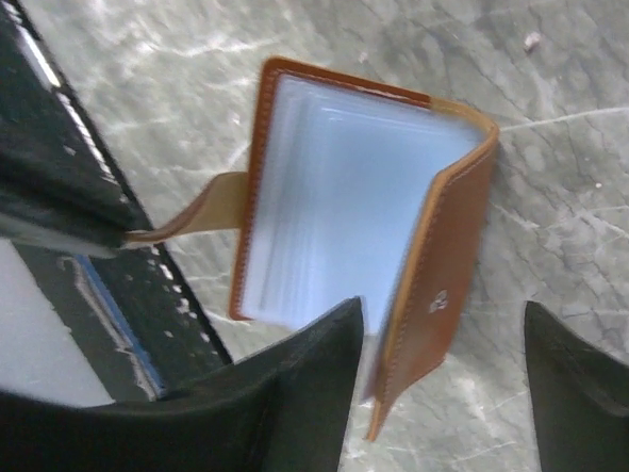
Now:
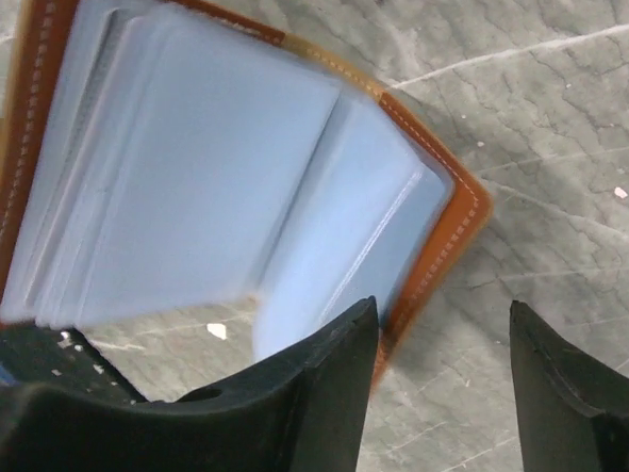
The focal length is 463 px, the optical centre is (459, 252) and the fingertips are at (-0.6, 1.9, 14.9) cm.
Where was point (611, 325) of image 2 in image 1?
out of view
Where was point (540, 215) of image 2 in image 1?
out of view
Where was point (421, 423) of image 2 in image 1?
[491, 439]
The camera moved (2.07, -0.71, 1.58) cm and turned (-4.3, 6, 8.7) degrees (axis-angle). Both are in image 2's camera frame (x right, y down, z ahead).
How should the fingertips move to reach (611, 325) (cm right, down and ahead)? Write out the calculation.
Same point in image 1: out of view, so can't triangulate
Estimated depth ≈ 17.0 cm
Right of the camera = (x − centre x) × depth ÷ focal length = (611 − 459) × 17.0 ÷ 463 = 5.6 cm
Down from the camera = (y − centre y) × depth ÷ focal length = (325 − 252) × 17.0 ÷ 463 = 2.7 cm
From the fingertips = (right, down, depth) − fingertips = (5.6, 2.7, 17.0) − (-0.6, 1.9, 14.9) = (6.2, 0.8, 2.1) cm
Would closing now pinch that exact spot? no
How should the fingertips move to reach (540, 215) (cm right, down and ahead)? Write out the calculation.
Same point in image 1: out of view, so can't triangulate
Estimated depth ≈ 15.9 cm
Right of the camera = (x − centre x) × depth ÷ focal length = (540 − 459) × 15.9 ÷ 463 = 2.8 cm
Down from the camera = (y − centre y) × depth ÷ focal length = (215 − 252) × 15.9 ÷ 463 = -1.3 cm
From the fingertips = (right, down, depth) − fingertips = (2.8, -1.3, 15.9) − (-0.6, 1.9, 14.9) = (3.4, -3.2, 1.0) cm
Would closing now pinch that exact spot? no
